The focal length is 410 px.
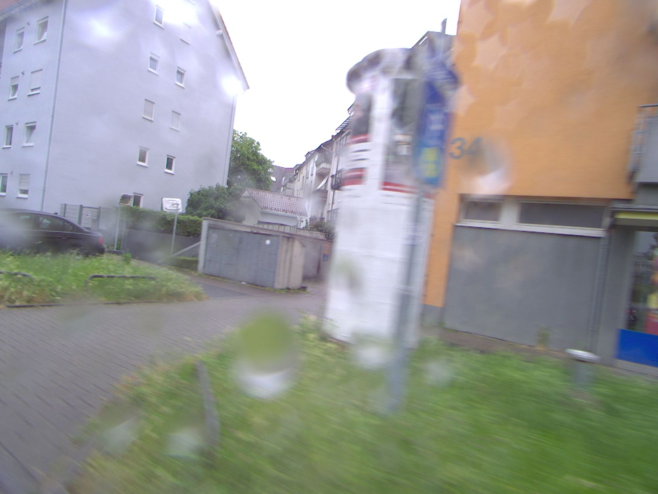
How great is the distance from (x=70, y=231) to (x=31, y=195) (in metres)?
13.7

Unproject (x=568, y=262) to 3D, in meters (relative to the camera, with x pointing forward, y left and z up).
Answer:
(8.42, -4.86, -0.30)

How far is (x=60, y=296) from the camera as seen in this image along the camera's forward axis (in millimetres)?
6489

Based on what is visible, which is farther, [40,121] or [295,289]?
[40,121]

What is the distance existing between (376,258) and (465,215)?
5.31 m

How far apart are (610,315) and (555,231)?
1821mm

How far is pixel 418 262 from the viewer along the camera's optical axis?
10.9 ft

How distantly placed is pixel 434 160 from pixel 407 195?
2.14 metres

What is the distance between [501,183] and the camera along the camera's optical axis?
916 cm

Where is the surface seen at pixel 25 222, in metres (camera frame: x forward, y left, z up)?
(10.91, 8.38, 0.66)

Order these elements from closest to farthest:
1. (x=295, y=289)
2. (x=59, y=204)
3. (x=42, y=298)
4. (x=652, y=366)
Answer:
(x=42, y=298) < (x=652, y=366) < (x=295, y=289) < (x=59, y=204)

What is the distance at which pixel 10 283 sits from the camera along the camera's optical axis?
618 cm

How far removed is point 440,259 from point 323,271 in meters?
11.0

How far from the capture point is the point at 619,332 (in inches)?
303

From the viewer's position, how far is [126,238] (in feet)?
58.2

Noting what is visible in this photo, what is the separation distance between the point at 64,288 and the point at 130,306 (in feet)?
3.56

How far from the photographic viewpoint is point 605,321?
25.7 feet

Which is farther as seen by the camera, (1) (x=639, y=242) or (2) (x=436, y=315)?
(2) (x=436, y=315)

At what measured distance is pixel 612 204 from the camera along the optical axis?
8385mm

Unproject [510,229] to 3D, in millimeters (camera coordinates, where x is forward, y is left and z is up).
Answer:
(9038, -3967, 353)

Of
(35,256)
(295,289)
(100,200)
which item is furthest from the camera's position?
(100,200)

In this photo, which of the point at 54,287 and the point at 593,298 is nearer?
the point at 54,287

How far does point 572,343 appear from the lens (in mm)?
8289
